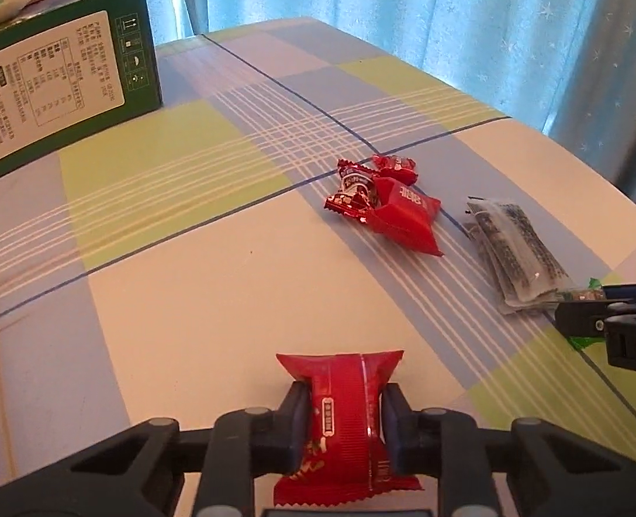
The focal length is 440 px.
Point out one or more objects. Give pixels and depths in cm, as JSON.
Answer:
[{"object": "green box", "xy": [48, 97], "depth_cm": 31.0}, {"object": "red snack packet", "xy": [341, 425], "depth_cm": 13.2}]

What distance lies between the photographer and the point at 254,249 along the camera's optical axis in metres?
0.26

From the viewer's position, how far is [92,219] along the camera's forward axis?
0.28 metres

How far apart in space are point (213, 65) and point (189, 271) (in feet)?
1.04

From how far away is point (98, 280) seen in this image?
0.24m

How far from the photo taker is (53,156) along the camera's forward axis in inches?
13.22

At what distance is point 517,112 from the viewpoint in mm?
844

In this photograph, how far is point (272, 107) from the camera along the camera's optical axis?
1.232ft

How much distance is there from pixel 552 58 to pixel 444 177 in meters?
0.68

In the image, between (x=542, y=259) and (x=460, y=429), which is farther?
(x=542, y=259)

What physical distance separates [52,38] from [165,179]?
171 millimetres

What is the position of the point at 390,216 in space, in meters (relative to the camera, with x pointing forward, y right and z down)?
(0.235, 0.039, -0.023)

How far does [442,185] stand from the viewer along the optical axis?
30.2 centimetres

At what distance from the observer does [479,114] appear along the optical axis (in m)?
0.38

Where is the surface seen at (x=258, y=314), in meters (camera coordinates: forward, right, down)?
(0.224, -0.031, 0.028)

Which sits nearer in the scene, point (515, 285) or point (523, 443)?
point (523, 443)

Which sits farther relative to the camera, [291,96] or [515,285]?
[291,96]

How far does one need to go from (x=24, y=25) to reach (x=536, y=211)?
42.8 cm
